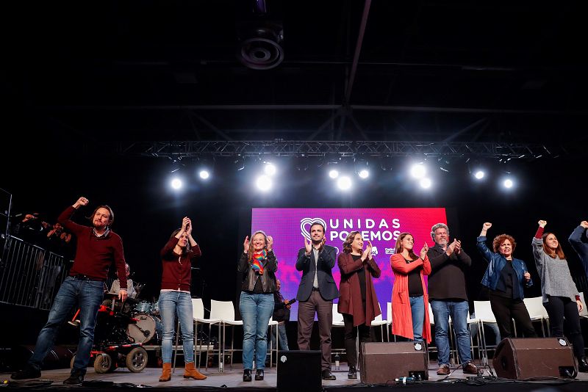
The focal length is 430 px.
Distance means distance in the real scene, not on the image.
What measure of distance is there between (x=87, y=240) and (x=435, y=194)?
24.9 feet

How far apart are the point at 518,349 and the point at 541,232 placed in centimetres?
190

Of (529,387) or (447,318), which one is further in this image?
(447,318)

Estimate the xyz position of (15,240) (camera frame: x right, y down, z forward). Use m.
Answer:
(-4.60, 0.73, 7.11)

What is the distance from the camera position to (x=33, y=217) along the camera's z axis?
20.3 feet

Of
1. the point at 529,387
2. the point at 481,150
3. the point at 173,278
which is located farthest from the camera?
the point at 481,150

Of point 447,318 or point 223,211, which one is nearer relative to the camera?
point 447,318

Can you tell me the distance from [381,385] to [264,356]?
1.44 meters

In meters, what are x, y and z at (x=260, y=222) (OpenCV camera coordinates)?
(-0.70, 0.55, 9.02)

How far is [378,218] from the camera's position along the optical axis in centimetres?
896

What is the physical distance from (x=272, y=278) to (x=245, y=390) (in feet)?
4.70

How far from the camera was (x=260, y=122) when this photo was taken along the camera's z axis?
914 cm

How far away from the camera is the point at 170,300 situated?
165 inches

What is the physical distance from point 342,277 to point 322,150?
4.53 m

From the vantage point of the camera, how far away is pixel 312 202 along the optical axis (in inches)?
372

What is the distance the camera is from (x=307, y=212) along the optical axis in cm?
905

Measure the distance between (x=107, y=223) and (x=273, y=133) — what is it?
19.3 ft

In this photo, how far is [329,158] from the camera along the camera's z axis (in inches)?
330

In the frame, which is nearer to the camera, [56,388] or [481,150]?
[56,388]

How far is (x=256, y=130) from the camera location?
9227mm

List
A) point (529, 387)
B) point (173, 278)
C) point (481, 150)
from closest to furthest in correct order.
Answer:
point (529, 387), point (173, 278), point (481, 150)

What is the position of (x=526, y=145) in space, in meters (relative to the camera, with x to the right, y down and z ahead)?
(4.39, -0.95, 8.12)

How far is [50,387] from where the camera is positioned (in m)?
3.20
